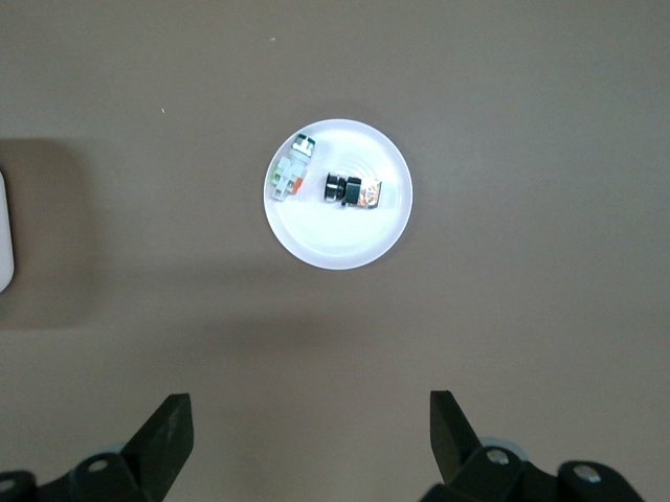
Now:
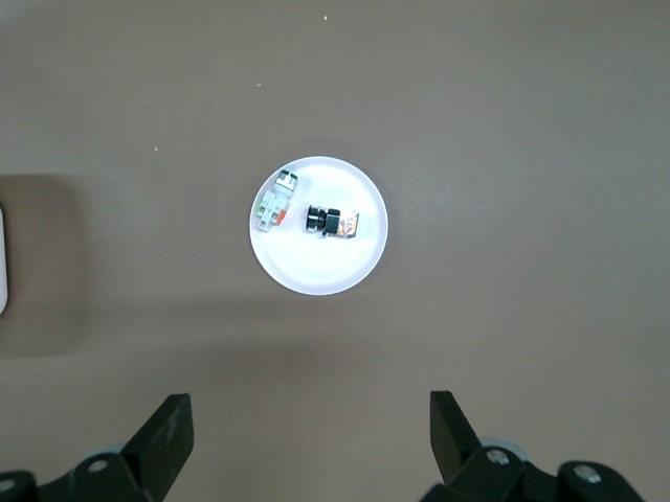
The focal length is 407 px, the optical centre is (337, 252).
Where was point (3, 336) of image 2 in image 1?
[12, 307]
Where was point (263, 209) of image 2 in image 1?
[278, 177]
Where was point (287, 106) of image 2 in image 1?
[304, 62]
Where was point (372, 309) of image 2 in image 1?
[393, 284]
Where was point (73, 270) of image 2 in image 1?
[80, 240]
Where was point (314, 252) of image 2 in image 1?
[332, 224]
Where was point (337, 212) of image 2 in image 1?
[358, 181]
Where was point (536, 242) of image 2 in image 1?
[574, 215]
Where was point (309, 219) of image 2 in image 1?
[327, 187]
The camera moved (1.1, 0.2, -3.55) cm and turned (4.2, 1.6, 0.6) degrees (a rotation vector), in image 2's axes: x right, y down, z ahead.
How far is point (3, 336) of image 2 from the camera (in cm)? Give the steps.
Same point in image 1: (12, 307)
Lens distortion: small
With the camera's turn undone = (12, 307) rotated by (-4.2, -1.6, -0.6) degrees = (-11, 343)
Disparity in x = -11 - 3 = -14 px
Pixels from centre = -11 - 337 = -348 px
Depth = (focal length × move right - pixels from centre × move ahead) / disparity = (407 × 1.1 - (-348) × (-3.55)) / (-14) = (447.7 - 1235.4) / (-14) = -787.7 / (-14) = 56.3 cm
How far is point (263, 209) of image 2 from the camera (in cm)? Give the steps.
Same point in image 1: (278, 177)
Lens distortion: small
With the camera's turn undone = (278, 177) rotated by (-4.2, -1.6, -0.6) degrees = (266, 208)
Disparity in x = 266 - 263 = 3 px, too small to triangulate
Estimated depth ≈ 52.8 cm
